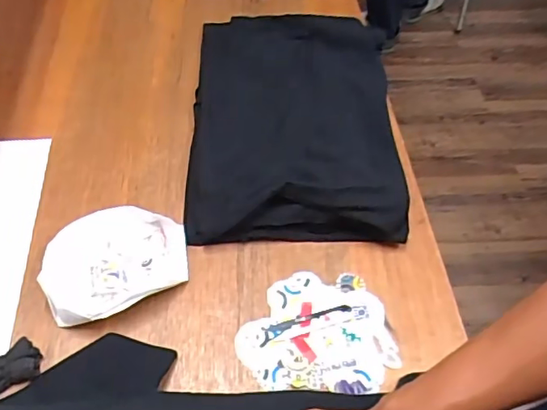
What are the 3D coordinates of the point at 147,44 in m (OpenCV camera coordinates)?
(-0.257, -0.326, 1.036)

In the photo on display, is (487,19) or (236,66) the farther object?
(487,19)

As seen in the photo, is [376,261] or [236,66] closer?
[376,261]

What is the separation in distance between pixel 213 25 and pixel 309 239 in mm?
543

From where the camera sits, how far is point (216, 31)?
1.071 m

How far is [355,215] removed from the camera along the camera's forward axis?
2.577 feet

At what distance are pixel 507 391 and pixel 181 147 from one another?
612 millimetres

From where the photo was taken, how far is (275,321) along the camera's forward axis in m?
0.737

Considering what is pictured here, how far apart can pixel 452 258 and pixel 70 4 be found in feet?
4.435

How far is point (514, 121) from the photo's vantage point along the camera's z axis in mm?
2147

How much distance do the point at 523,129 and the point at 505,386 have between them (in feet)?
6.163

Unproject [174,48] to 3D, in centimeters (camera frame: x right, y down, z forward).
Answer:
(-20.2, -31.7, 103.1)

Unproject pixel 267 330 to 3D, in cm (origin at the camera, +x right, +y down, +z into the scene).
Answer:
(-1.1, 16.9, 72.9)

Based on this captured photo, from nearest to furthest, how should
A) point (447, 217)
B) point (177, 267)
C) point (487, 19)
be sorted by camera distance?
point (177, 267) → point (447, 217) → point (487, 19)

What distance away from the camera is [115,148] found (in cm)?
87.7

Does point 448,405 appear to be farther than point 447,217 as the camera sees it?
No

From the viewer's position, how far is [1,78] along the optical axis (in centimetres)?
100.0

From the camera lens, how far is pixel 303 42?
102.2 centimetres

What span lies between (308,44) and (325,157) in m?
0.299

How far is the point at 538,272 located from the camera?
1.775 m

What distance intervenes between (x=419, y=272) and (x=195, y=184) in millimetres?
361

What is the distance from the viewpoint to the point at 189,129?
914 mm

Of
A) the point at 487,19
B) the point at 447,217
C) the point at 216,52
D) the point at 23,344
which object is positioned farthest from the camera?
the point at 487,19
